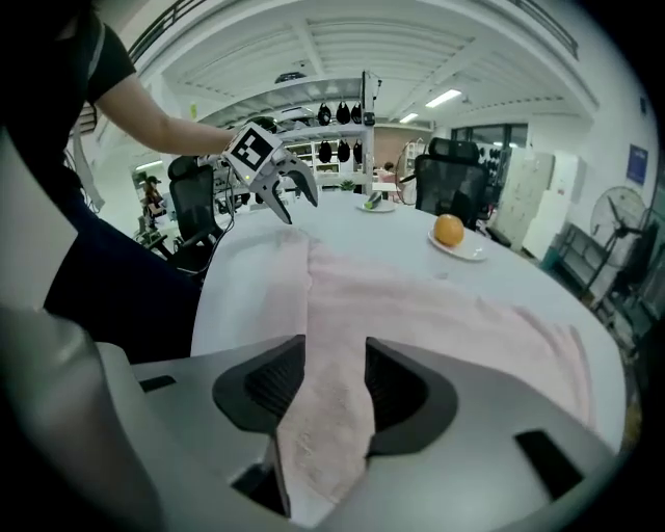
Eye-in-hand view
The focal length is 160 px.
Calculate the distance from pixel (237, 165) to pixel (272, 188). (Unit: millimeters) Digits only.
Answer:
83
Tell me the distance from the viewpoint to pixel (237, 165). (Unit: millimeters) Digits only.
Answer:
201
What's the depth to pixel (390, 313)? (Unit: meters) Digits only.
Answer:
0.198
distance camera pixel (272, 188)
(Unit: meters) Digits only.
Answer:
0.276
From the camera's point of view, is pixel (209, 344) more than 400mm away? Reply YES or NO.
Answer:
NO
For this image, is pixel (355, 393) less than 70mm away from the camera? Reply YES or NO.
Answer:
NO
